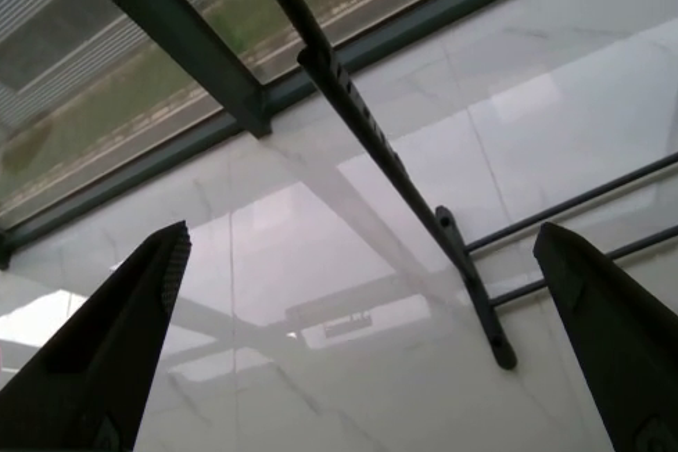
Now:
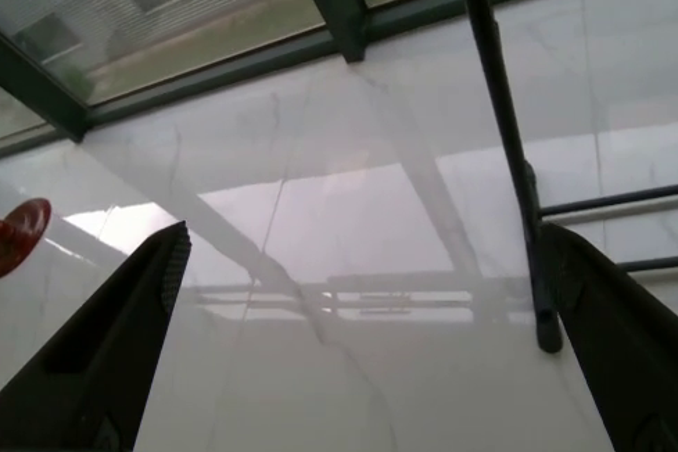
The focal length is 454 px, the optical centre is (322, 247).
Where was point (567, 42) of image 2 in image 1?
[444, 88]
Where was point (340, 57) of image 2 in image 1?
[248, 134]
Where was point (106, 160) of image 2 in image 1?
[41, 277]
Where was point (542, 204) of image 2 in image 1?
[466, 241]
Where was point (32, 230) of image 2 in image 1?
out of view
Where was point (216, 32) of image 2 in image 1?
[121, 135]
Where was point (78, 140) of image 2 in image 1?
[3, 267]
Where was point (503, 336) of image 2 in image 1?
[469, 363]
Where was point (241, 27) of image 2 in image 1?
[145, 125]
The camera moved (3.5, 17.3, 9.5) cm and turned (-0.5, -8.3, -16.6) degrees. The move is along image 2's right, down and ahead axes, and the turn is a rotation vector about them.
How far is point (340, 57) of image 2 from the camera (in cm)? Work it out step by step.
In image 1: (248, 134)
Lens distortion: small
Without the rotation = (248, 134) rotated by (0.5, 8.3, 16.6) degrees = (349, 124)
Shift in y = 124 - 57 = 67 px
Pixels from centre = 124 - 247 = -123 px
Depth = (focal length * move down - pixels from centre * move ahead) / shift = (454 * 17.3 - (-123) * 9.5) / 67 = (7854.2 - (-1168.5)) / 67 = 9022.7 / 67 = 134.7 cm
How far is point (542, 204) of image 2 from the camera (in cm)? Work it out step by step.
In image 1: (466, 241)
Lens distortion: small
Without the rotation = (466, 241) rotated by (0.5, 8.3, 16.6) degrees = (537, 290)
Shift in y = 290 - 204 = 86 px
Pixels from centre = 290 - 247 = 43 px
Depth = (focal length * move down - pixels from centre * move ahead) / shift = (454 * 17.3 - 43 * 9.5) / 86 = (7854.2 - 408.5) / 86 = 7445.7 / 86 = 86.6 cm
